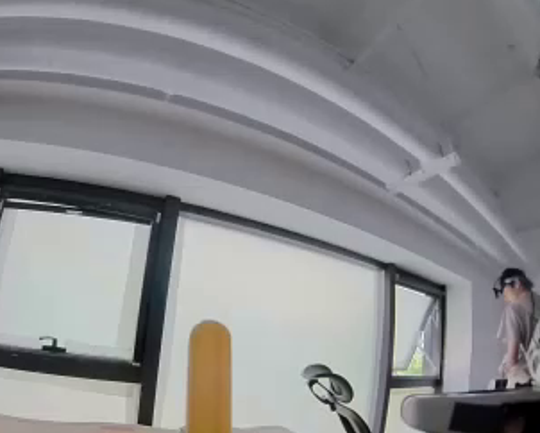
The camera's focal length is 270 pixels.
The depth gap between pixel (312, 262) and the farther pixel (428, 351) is 0.52m.
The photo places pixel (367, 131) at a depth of 1.36m.
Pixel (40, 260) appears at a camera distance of 0.99m.
